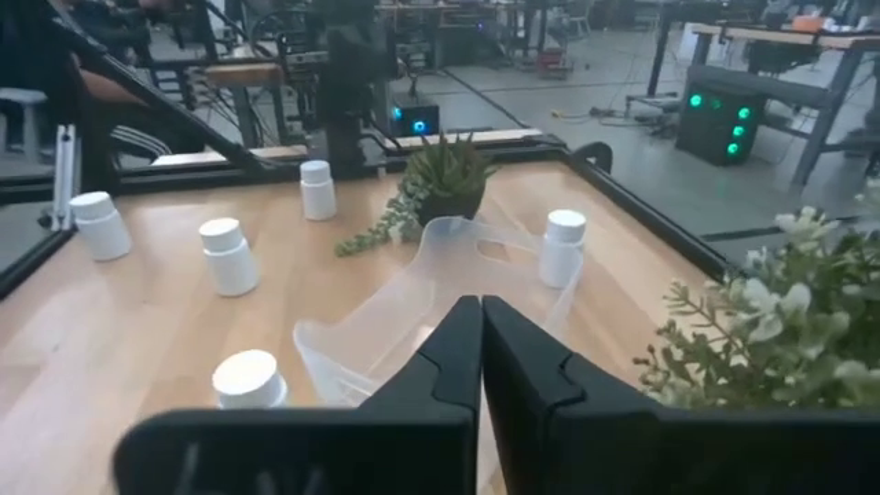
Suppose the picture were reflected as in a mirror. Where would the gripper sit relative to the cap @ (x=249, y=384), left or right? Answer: left
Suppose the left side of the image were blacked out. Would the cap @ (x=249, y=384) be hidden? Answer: yes
